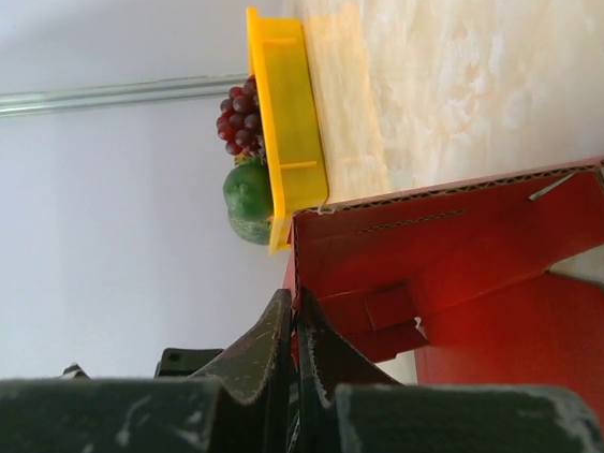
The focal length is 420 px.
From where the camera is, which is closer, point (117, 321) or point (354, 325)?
point (354, 325)

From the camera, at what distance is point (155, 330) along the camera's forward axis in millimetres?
778

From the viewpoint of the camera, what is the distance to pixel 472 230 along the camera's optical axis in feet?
0.509

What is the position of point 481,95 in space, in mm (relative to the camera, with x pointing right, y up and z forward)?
(66, 49, 155)

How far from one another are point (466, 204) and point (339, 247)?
44 millimetres

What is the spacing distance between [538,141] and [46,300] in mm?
854

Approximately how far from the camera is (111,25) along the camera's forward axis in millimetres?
642

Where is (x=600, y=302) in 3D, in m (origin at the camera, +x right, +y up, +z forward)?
(0.079, -0.020, 0.108)

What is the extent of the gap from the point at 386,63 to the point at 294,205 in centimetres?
22.7

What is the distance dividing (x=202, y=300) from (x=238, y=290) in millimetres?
71

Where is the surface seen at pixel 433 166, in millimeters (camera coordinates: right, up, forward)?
(63, 29, 202)

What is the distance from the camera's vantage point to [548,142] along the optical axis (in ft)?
0.404

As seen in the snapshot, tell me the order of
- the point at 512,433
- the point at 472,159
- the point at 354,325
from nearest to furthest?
the point at 512,433 → the point at 472,159 → the point at 354,325

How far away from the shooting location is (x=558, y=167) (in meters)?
0.111

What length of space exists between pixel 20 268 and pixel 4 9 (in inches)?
17.13

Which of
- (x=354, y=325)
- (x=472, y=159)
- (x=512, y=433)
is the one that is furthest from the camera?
(x=354, y=325)

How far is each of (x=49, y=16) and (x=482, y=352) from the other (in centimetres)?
70.4

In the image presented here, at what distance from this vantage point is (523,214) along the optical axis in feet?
0.441

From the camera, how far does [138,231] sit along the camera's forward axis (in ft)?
2.635

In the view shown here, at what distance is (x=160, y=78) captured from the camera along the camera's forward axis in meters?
0.818

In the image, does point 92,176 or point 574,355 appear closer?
point 574,355

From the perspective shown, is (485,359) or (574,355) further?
(485,359)

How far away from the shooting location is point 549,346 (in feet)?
0.419
